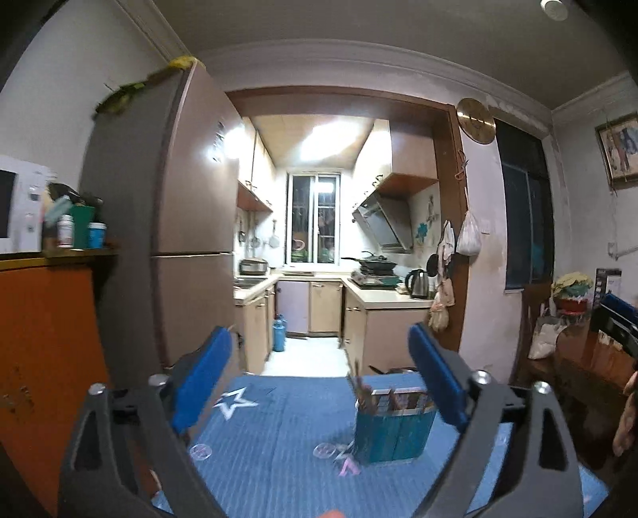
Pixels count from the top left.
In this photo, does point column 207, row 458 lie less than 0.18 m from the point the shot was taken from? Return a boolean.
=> False
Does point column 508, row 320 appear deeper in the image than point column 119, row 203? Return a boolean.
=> True
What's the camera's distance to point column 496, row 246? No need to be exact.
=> Approx. 1.3 m.
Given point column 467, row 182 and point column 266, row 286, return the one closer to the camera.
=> Point column 467, row 182.
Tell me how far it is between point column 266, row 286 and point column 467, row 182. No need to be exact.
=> Approx. 1.9 m.
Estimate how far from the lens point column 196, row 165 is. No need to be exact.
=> Approx. 0.7 m.
